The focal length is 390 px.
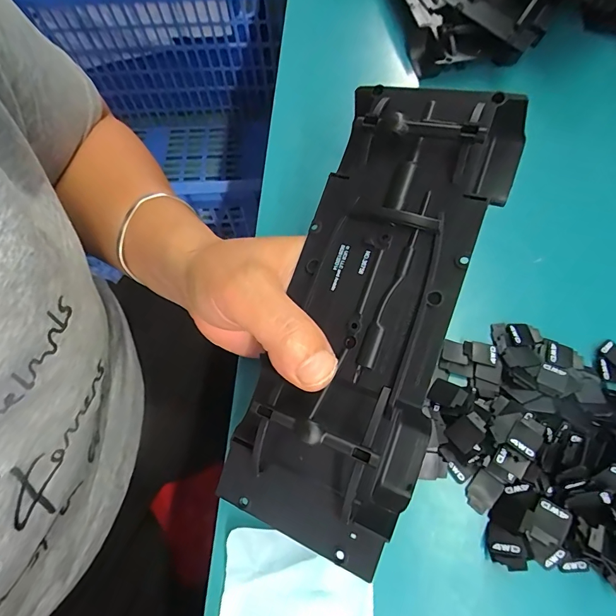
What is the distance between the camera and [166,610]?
1.130 feet

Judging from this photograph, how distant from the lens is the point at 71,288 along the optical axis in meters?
0.200

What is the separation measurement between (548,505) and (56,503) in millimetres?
253

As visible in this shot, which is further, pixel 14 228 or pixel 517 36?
pixel 517 36

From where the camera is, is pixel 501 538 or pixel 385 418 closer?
pixel 385 418

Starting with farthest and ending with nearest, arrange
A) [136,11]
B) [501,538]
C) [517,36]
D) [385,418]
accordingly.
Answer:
[136,11]
[517,36]
[501,538]
[385,418]

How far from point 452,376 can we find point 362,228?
0.107 meters

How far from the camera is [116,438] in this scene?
0.303 metres

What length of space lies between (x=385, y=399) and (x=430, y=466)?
75 millimetres

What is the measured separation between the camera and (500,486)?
7.66 inches

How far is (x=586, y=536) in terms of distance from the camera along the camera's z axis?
0.565 feet

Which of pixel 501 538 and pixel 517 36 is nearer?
pixel 501 538

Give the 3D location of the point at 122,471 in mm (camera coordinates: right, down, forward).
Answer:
(-144, 127, 301)

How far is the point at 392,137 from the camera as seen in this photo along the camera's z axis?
16.1 cm

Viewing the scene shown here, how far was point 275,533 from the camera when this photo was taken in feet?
0.619

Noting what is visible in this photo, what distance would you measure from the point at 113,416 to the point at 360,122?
0.907 feet

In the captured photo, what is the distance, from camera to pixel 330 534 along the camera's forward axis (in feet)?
0.499

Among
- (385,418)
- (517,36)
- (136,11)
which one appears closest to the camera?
(385,418)

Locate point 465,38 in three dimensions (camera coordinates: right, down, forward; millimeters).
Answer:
(116, -198, 285)

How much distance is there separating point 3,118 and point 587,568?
0.346 m

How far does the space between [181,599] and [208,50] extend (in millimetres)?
1153

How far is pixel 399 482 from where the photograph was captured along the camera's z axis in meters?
0.156

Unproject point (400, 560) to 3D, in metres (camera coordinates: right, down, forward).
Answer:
(0.045, 0.123, 0.189)
